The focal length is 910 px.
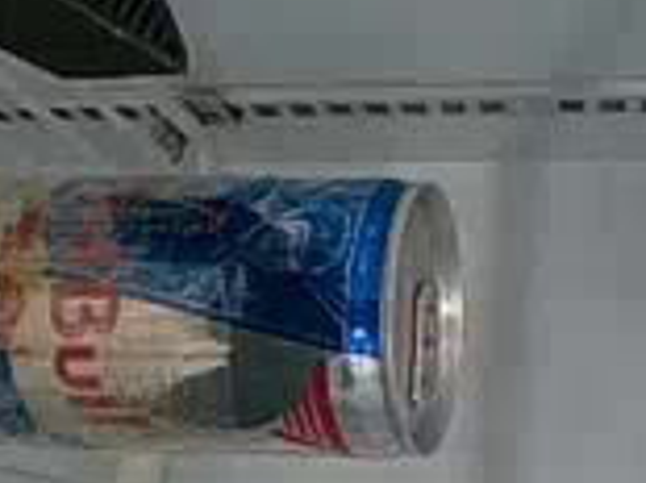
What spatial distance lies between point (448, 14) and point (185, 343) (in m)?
0.164

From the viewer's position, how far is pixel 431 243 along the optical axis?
16.6 centimetres

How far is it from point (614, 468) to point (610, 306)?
0.059 metres

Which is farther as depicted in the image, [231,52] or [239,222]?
[231,52]

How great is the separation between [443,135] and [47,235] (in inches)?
7.79

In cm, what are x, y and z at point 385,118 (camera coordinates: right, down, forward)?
(2.4, -4.5, 34.2)

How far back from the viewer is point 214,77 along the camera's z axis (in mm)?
343

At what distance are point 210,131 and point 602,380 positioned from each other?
0.177 metres

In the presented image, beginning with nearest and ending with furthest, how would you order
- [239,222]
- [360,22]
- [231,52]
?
[239,222] < [360,22] < [231,52]

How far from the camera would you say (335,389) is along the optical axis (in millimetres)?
151

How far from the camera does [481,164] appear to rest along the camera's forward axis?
0.351 metres

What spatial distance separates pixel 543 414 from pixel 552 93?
4.43 inches

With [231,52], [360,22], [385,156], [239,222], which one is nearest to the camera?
[239,222]

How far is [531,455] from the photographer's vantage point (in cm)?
30.7

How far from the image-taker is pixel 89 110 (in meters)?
0.328

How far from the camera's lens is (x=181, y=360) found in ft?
0.521

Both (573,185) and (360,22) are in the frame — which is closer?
(360,22)

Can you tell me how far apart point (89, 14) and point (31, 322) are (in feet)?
0.173

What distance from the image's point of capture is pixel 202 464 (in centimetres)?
34.5

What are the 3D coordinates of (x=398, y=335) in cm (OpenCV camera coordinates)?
(1.3, 1.6, 15.0)

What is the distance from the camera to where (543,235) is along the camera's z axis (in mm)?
334

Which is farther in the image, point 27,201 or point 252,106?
point 252,106

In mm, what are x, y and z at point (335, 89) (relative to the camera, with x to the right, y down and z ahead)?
(6, -54, 334)
